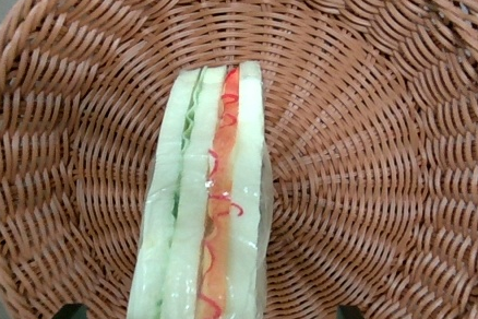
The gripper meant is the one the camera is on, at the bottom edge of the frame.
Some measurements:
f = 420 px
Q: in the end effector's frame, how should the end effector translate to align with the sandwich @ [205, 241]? The move is 0.4 centimetres to the left and 2.5 centimetres up.
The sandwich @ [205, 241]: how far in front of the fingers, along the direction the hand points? Still 1.0 centimetres.
